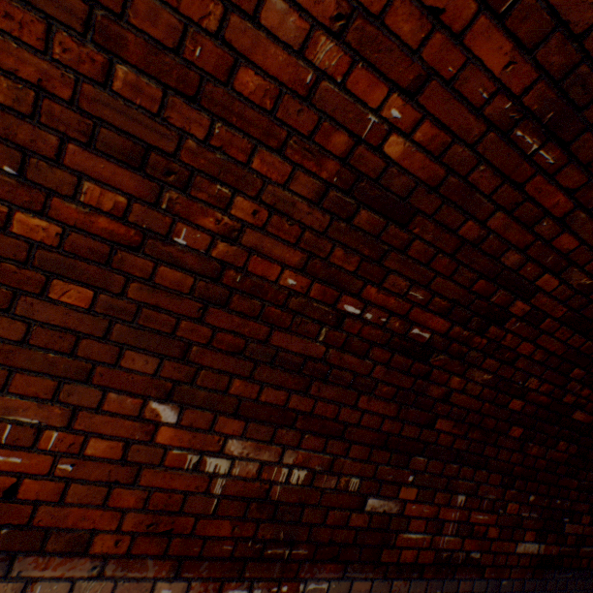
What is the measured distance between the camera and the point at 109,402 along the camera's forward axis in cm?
124

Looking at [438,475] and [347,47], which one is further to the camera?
[438,475]

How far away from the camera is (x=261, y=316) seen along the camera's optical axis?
1392mm

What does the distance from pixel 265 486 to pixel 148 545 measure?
54 centimetres

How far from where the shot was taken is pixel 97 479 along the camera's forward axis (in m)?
1.24

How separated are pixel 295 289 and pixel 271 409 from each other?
611 millimetres

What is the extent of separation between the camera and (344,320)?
152cm

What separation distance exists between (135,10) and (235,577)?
2.24 meters

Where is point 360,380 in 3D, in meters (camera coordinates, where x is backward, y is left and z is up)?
(-1.68, -0.34, -0.45)

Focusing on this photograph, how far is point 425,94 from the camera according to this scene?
1048 millimetres

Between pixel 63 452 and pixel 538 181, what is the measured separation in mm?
2189

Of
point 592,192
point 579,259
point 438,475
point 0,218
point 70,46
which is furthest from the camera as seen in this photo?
point 438,475

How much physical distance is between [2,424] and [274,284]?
3.70 ft

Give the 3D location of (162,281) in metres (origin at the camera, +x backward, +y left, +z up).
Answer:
(-1.22, 0.53, 0.06)

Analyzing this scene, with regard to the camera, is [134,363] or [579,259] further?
[579,259]

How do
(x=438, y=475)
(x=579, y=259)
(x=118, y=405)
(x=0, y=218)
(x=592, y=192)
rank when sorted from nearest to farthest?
1. (x=0, y=218)
2. (x=118, y=405)
3. (x=592, y=192)
4. (x=579, y=259)
5. (x=438, y=475)

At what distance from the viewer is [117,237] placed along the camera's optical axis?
1121 millimetres

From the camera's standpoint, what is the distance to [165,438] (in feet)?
4.39

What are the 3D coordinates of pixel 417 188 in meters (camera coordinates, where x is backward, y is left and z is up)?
(-1.26, -0.49, 0.44)

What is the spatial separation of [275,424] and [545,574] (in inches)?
113

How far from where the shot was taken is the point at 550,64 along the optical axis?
1.00 meters

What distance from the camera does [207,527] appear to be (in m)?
1.43

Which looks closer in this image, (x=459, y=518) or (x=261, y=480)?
(x=261, y=480)
